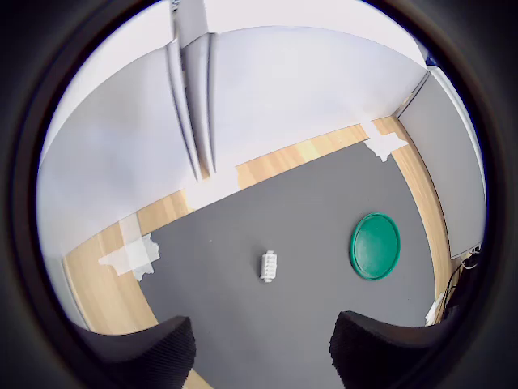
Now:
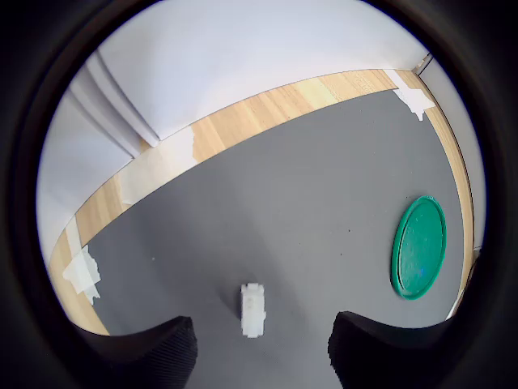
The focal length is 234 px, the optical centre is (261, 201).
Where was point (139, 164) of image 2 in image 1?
[201, 185]
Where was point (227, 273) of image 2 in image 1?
[255, 249]
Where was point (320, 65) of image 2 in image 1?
[312, 132]
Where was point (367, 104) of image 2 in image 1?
[339, 156]
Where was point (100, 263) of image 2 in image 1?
[162, 246]
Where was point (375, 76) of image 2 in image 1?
[351, 132]
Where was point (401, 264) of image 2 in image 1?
[357, 253]
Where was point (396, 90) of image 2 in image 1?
[366, 140]
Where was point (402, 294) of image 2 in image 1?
[362, 275]
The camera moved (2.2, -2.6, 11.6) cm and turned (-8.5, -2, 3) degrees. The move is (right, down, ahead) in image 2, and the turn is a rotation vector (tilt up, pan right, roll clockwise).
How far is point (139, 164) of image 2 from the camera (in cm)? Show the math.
In image 1: (201, 185)
Lens distortion: too large to triangulate
Depth by eye ≈ 12.8 cm
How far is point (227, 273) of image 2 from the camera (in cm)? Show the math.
In image 1: (255, 249)
Lens distortion: too large to triangulate
Depth by eye ≈ 12.0 cm
